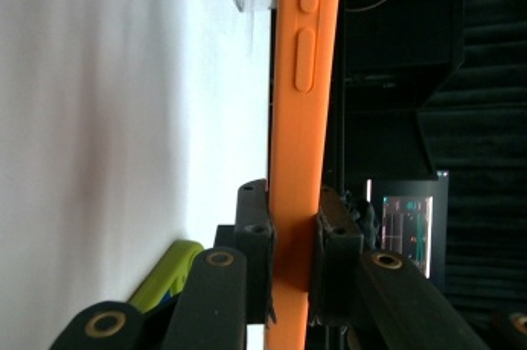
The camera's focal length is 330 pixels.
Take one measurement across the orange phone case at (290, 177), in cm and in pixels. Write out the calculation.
Actual span ≈ 1.2 cm
Opposite edges: (270, 177), (320, 179)
Span in the image = √((320 - 270)² + (179 - 177)²) = 50 px
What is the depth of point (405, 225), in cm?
155.3
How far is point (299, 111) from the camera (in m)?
0.07
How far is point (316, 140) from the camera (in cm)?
7.6
